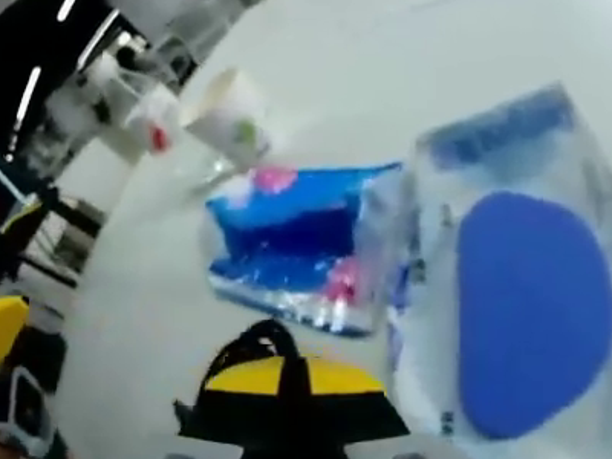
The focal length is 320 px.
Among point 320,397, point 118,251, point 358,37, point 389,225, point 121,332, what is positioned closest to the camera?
point 320,397

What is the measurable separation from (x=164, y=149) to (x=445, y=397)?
0.304 metres

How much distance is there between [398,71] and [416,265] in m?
0.189

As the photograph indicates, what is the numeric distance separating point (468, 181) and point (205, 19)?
9.658 feet

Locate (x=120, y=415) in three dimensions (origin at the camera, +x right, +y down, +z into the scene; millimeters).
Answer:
(-168, 174, 227)

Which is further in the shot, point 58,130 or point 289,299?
point 58,130

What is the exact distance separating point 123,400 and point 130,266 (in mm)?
169

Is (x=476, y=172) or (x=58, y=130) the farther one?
(x=58, y=130)

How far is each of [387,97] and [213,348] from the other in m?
0.235

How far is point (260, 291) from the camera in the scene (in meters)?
0.208

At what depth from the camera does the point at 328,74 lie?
1.059 feet

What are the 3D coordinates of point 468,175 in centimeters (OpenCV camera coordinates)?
(9.1, -2.9, 16.3)

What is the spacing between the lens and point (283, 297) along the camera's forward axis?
0.648 ft

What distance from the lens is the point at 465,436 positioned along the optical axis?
102 mm

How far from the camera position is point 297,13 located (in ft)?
1.778

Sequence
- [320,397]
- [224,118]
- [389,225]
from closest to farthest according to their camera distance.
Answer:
[320,397], [389,225], [224,118]

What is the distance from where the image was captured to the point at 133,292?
31.6 centimetres

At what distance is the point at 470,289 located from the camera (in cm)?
12.9

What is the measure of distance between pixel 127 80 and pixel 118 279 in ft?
0.798

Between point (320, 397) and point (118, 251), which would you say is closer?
point (320, 397)

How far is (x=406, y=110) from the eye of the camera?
22.6cm

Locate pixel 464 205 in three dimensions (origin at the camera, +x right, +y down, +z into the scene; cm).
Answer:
(8.5, -1.2, 15.9)

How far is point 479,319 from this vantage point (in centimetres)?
12.0
